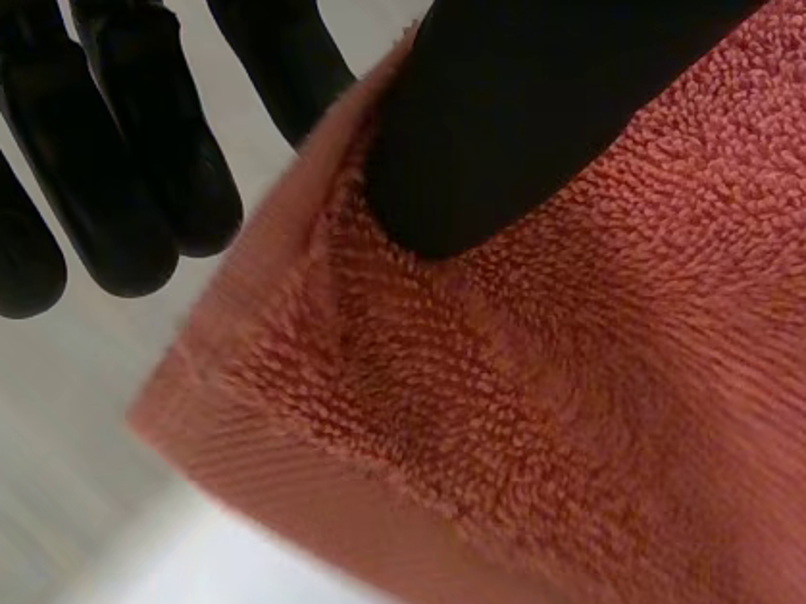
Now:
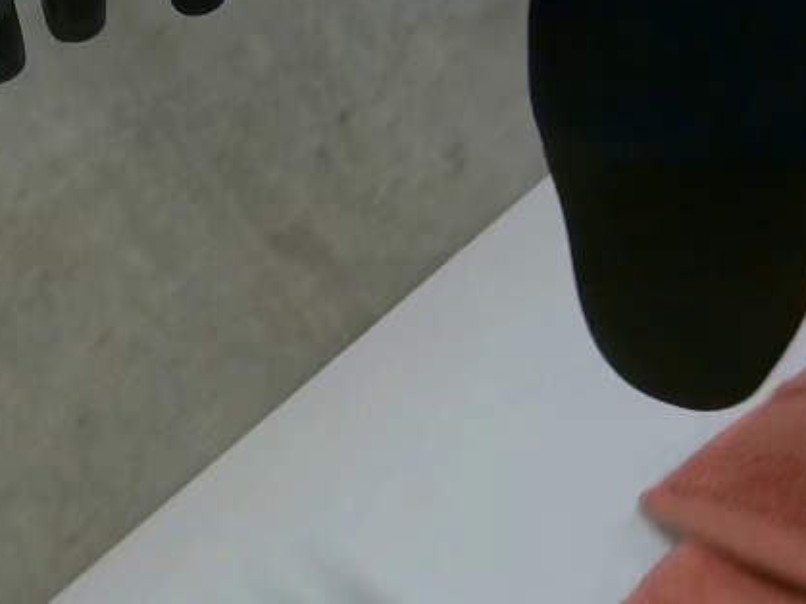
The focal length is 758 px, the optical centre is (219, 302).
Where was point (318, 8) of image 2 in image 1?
out of view
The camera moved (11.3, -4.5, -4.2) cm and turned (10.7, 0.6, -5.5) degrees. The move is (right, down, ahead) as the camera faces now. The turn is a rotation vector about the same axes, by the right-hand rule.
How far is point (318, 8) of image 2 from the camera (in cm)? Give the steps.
In image 1: out of view, so can't triangulate
Depth by eye ≈ 67.0 cm
